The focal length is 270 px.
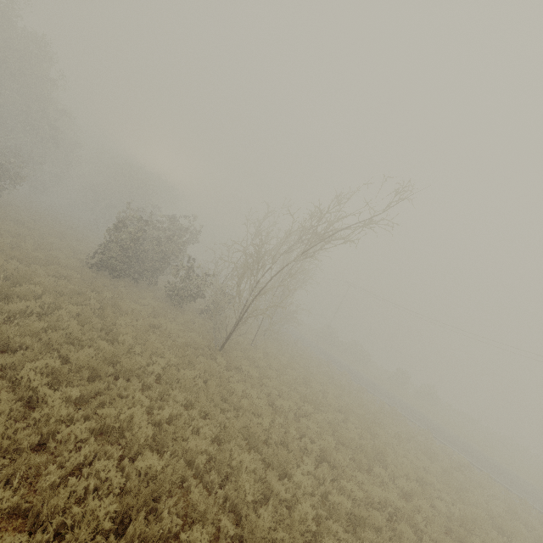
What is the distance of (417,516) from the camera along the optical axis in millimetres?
8367

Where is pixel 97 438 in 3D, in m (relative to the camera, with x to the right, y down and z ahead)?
(-3.74, 3.59, 5.85)

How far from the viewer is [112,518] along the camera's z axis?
14.1 feet

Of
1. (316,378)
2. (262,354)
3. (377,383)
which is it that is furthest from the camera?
(377,383)

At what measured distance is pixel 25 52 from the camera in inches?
971

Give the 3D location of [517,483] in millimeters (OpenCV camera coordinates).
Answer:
(16667, 14315, 18359)

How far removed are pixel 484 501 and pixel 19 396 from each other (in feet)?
62.2

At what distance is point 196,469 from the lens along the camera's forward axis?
20.9 ft

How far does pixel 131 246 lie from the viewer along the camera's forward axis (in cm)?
1895

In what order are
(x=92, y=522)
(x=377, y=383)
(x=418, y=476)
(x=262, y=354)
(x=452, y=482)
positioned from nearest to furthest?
(x=92, y=522), (x=418, y=476), (x=452, y=482), (x=262, y=354), (x=377, y=383)

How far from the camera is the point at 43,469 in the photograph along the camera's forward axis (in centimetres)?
481

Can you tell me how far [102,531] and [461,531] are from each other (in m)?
10.8

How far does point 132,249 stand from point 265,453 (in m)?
16.0

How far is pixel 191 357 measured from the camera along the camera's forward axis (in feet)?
37.8

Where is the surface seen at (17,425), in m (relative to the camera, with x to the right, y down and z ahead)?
(-4.72, 2.86, 5.04)

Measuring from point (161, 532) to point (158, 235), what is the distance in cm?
2353

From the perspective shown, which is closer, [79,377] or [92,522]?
[92,522]

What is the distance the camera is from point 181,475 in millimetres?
5789

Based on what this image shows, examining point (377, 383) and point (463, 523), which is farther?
point (377, 383)

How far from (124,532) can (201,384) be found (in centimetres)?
582

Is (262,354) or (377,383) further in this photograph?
(377,383)
